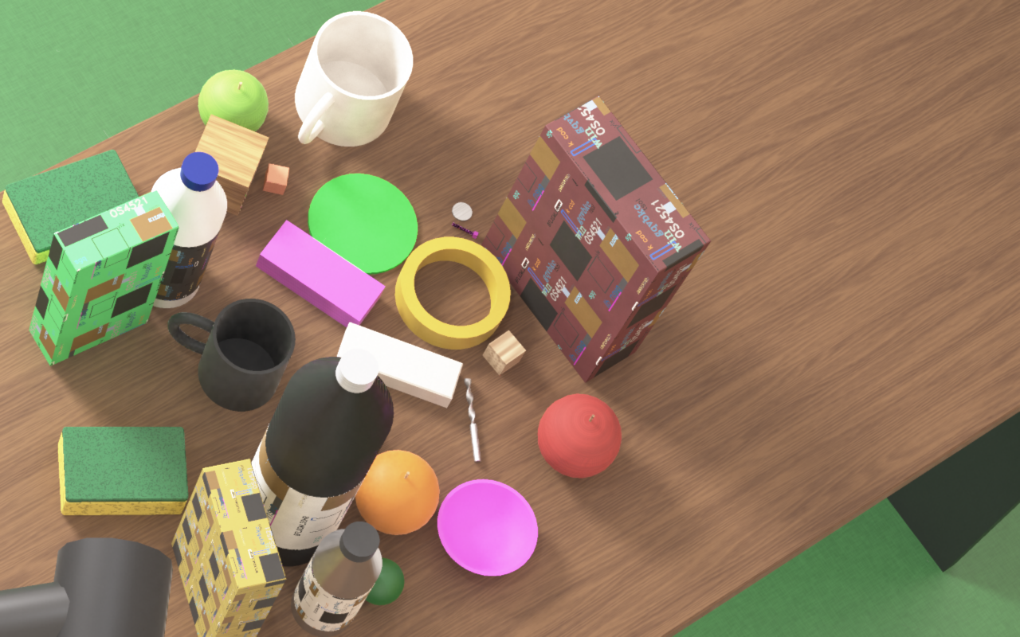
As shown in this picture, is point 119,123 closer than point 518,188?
No

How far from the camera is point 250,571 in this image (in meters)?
2.344

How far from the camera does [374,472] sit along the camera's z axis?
2527 millimetres

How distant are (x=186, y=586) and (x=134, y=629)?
1.466 ft

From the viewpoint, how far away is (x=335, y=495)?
2.399 metres

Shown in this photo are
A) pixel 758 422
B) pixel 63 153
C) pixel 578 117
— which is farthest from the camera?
pixel 63 153

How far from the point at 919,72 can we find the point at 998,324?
0.889 ft

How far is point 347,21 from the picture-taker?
269.0 cm

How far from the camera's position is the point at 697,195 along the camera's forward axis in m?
2.794

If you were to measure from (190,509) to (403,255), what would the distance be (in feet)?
1.203

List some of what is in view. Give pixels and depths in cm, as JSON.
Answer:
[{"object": "box", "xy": [228, 553], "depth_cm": 234.6}, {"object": "coin", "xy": [461, 211], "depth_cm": 272.1}]

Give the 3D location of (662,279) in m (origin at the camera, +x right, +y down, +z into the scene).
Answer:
(0.127, -0.032, 2.519)

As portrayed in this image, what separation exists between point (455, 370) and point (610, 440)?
0.494ft

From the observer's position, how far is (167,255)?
2480mm

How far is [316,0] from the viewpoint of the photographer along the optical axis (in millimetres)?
3859

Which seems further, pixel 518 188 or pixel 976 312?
pixel 976 312

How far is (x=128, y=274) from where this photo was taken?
2.468 meters

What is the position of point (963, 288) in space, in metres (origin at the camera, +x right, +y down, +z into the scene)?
(0.425, -0.028, 2.823)
